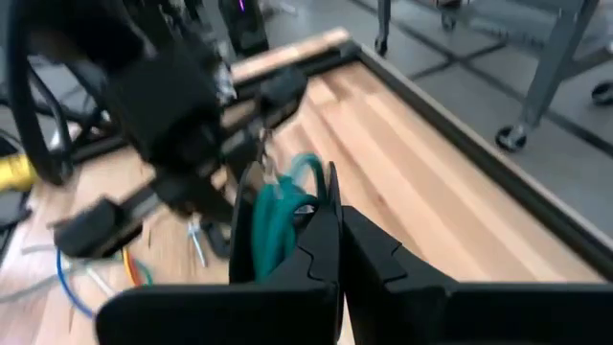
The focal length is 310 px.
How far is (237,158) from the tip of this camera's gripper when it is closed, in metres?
0.112

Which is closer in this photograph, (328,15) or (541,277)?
(541,277)

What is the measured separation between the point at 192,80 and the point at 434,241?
33.4cm

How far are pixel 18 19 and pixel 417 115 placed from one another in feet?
1.683

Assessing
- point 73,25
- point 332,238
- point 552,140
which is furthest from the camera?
point 552,140

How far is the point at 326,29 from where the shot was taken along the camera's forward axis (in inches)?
108.57

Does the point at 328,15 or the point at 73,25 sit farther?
the point at 328,15

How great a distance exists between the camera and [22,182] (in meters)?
0.597

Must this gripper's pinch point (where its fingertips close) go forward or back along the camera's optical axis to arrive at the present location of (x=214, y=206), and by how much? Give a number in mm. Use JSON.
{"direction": "forward", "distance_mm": 87}

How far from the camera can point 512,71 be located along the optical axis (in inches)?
72.20

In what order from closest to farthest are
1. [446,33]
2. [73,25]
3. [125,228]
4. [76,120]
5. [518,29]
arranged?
1. [73,25]
2. [125,228]
3. [76,120]
4. [518,29]
5. [446,33]

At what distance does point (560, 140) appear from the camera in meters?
1.406

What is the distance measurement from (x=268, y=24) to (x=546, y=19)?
2463 millimetres

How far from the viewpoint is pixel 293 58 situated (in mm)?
735

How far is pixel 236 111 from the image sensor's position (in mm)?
659

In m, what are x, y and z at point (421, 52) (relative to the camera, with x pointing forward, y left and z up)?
(2.181, -0.825, 0.834)

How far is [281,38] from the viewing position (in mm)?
2796

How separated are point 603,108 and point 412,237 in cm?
175.5

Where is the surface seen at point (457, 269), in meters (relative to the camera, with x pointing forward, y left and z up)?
(0.346, -0.171, -0.113)

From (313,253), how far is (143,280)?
431 millimetres

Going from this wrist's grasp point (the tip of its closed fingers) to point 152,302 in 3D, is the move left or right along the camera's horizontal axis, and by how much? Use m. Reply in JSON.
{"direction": "left", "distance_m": 0.027}

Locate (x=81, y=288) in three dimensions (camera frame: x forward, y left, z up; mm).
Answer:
(426, 312, -166)

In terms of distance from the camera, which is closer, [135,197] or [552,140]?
[135,197]

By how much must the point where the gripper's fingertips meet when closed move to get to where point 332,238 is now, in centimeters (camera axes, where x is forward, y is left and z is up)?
(-3.1, 0.4, 0.1)

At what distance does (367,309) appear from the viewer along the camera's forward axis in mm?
69

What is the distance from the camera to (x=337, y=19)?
285.8 centimetres

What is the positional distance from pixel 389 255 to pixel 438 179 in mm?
405
